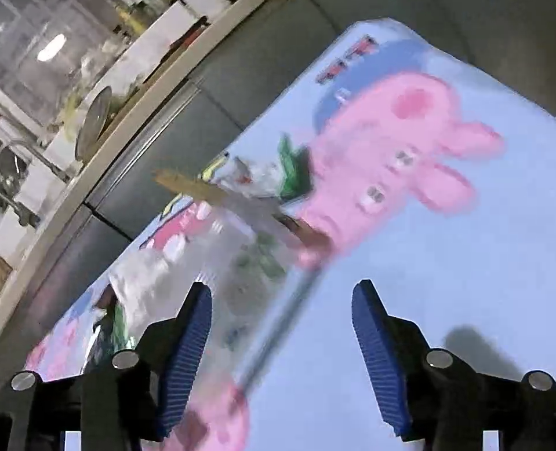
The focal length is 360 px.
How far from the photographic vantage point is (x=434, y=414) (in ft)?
0.207

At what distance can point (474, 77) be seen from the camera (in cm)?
20.7

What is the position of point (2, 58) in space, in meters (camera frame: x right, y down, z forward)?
(-1.210, -0.709, 1.078)

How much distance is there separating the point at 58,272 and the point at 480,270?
0.921 m

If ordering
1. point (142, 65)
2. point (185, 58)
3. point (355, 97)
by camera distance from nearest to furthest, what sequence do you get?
point (355, 97) → point (185, 58) → point (142, 65)

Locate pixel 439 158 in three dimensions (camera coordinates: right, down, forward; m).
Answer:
(0.099, -0.040, 0.200)

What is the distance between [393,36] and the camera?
1.011ft

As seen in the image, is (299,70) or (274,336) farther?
(299,70)

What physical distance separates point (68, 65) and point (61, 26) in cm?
19.0

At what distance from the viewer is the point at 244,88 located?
80.7 centimetres

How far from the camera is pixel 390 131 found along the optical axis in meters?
0.245

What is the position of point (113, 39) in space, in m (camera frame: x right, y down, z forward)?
(-0.625, -0.695, 1.108)

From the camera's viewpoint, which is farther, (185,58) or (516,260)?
(185,58)

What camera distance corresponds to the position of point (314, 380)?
0.182 meters

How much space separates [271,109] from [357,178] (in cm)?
22.0

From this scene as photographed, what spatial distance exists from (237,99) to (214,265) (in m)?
0.676

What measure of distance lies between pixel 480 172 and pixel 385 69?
16.5cm

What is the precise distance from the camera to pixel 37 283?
773 mm

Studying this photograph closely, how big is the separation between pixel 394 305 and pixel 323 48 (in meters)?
0.834

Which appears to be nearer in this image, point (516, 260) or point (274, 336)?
point (516, 260)

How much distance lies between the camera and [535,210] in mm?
138

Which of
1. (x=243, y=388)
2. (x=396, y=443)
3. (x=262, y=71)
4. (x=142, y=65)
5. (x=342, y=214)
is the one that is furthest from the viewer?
(x=142, y=65)

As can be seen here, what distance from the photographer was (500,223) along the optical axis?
15.1 centimetres
